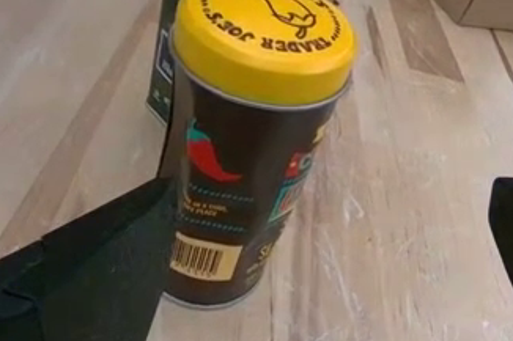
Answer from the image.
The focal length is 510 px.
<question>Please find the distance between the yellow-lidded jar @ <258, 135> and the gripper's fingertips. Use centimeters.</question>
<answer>2.9 centimeters from the fingertips.</answer>
